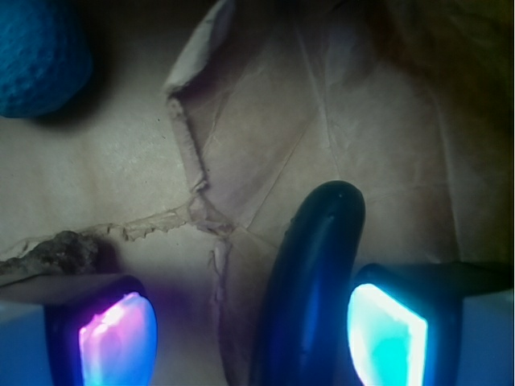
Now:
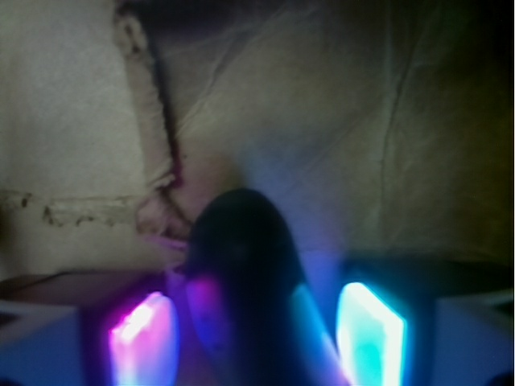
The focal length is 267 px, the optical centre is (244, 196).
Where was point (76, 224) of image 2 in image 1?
[144, 236]
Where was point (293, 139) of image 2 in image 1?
[269, 148]
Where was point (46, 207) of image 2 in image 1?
[123, 228]
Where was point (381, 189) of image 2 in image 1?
[336, 164]
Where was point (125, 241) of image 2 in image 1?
[178, 239]
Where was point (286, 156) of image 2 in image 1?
[268, 159]
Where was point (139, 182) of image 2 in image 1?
[180, 198]
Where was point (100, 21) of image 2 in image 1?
[135, 108]
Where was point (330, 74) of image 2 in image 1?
[280, 103]
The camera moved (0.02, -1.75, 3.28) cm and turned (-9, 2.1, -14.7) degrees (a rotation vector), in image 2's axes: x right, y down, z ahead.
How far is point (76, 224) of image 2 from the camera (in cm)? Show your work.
In image 1: (144, 236)
Lens distortion: too large to triangulate
Depth ≈ 6.1 cm
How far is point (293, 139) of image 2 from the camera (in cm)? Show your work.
In image 1: (269, 148)
Lens distortion: small
Without the rotation = (269, 148) rotated by (9, -2.1, 14.7) degrees = (277, 111)
Parallax in y = 111 − 139 = -28 px
Pixels from centre = 111 − 196 = -85 px
Depth = (focal length × move down − pixels from centre × move ahead) ÷ parallax = (267 × (-1.75) − (-85) × 3.28) ÷ (-28) = (-467.25 − (-278.8)) ÷ (-28) = -188.45 ÷ (-28) = 6.7 cm
